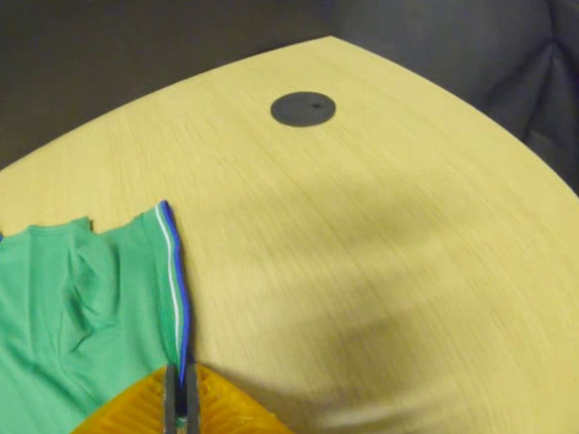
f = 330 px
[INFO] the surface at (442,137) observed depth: 22.5 centimetres
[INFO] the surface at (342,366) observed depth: 13.9 centimetres
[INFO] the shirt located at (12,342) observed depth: 13.3 centimetres
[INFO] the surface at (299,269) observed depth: 17.1 centimetres
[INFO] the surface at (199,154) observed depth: 23.0 centimetres
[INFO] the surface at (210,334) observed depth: 15.0 centimetres
